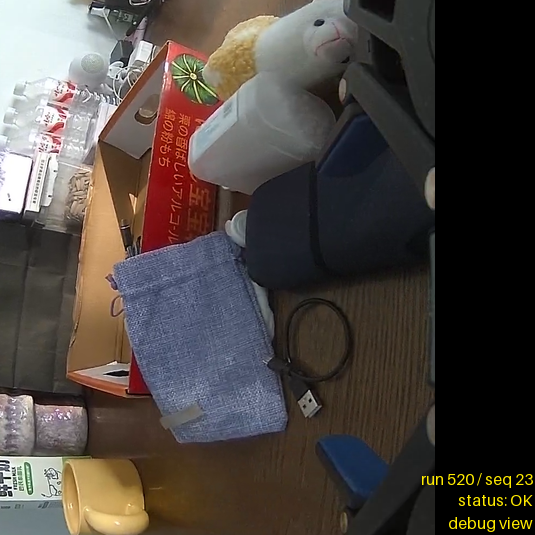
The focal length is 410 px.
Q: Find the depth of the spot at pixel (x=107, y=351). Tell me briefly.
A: Around 491 millimetres.
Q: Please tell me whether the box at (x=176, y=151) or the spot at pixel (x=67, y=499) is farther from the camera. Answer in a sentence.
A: The more distant is the spot at pixel (x=67, y=499).
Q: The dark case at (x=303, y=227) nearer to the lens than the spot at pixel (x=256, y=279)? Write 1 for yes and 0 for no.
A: 1
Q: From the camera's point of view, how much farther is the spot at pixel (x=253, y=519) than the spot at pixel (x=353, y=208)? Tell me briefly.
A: Something like 54 millimetres.
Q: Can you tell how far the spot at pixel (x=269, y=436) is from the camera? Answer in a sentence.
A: The depth is 247 millimetres.
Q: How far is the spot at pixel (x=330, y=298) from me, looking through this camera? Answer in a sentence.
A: The spot at pixel (x=330, y=298) sits about 226 millimetres away.
